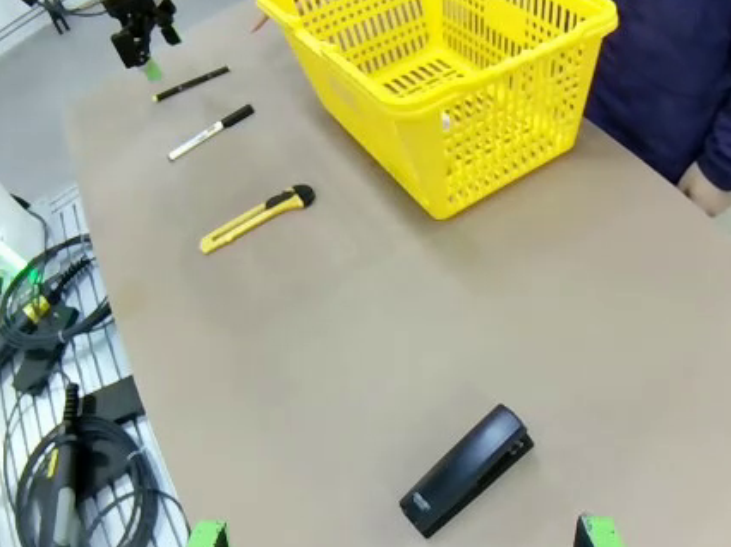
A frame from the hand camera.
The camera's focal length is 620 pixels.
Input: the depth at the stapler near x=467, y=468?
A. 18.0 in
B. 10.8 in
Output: A
